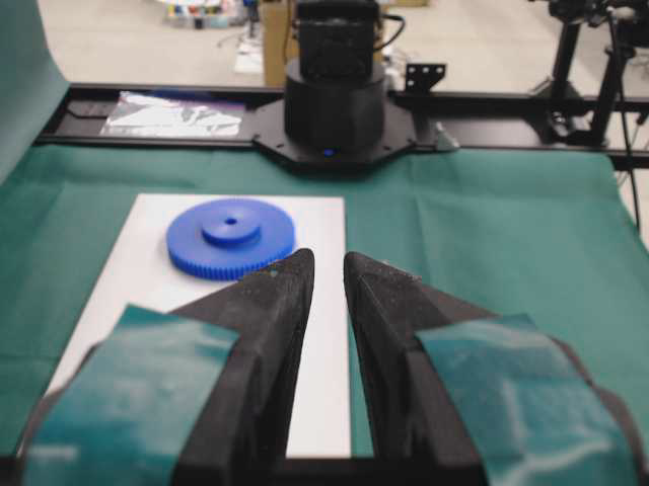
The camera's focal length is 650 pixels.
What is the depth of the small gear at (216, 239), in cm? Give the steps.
Real span ~ 11.2 cm
Edge pixels: (166, 239), (294, 239)
Span in the image = 294 - 166 = 128 px
Distance = focal length * real span / span in the image = 650 * 11.2 / 128 = 56.9 cm
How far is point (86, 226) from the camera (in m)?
0.612
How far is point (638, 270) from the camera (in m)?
0.576
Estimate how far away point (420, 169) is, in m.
0.730
